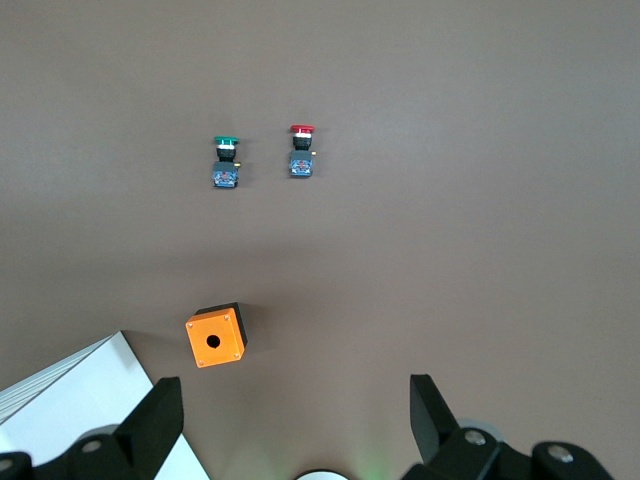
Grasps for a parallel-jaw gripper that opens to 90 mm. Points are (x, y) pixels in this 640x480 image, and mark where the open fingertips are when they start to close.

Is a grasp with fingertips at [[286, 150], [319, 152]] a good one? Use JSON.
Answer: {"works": true}

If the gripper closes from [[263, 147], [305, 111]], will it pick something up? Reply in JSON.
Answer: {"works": false, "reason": "slips"}

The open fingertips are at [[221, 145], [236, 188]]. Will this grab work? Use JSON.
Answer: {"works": false, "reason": "finger_hits_object"}

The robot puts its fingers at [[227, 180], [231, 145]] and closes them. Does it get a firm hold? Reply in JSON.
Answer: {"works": false, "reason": "too_narrow"}

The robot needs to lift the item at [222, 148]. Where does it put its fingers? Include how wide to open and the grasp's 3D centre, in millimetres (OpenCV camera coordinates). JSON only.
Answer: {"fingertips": [[212, 161], [246, 163]], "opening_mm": 56, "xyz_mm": [-149, -127, 621]}

